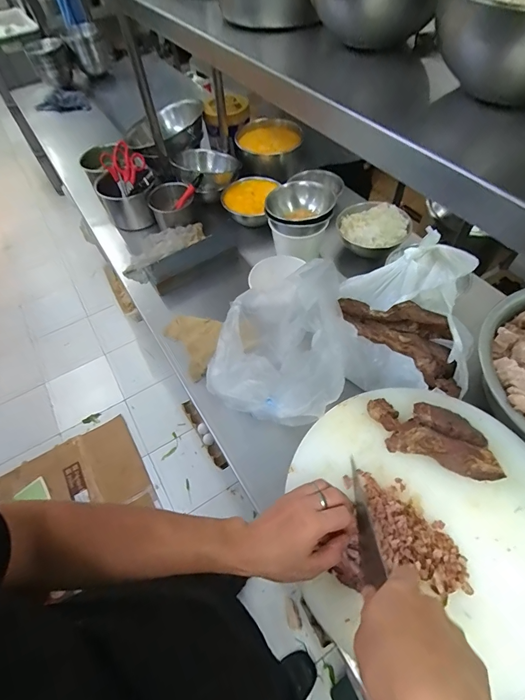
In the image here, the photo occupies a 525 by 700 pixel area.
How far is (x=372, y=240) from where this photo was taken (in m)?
0.802

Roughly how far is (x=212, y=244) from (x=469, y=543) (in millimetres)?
803

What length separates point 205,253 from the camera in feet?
2.953

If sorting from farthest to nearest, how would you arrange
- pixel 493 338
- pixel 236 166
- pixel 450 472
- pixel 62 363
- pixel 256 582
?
1. pixel 62 363
2. pixel 256 582
3. pixel 236 166
4. pixel 493 338
5. pixel 450 472

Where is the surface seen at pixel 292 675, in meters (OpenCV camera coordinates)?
(0.091, 1.007, 1.102)

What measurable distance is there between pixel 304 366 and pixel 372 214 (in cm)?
49.0

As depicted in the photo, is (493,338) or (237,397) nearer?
(237,397)

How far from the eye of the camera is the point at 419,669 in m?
0.229

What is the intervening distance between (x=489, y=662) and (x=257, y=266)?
69.5cm

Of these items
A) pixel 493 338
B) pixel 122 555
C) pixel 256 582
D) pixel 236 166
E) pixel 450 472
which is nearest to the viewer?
pixel 122 555

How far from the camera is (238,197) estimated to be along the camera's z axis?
0.979 m

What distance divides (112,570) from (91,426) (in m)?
1.447

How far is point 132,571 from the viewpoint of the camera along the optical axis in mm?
361

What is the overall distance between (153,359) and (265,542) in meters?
1.585

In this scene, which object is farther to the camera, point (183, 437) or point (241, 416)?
point (183, 437)

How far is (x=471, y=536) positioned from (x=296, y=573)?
23.1 centimetres

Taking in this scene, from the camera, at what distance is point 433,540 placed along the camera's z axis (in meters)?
0.441

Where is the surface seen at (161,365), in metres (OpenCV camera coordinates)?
(-0.516, 0.081, 1.821)

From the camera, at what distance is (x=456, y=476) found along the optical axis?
48.3 cm

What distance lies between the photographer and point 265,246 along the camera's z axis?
36.20 inches

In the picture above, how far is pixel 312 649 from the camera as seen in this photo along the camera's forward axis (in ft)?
3.704

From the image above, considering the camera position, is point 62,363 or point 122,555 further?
point 62,363

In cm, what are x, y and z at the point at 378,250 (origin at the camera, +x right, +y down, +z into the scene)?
(27.1, -23.2, 83.5)
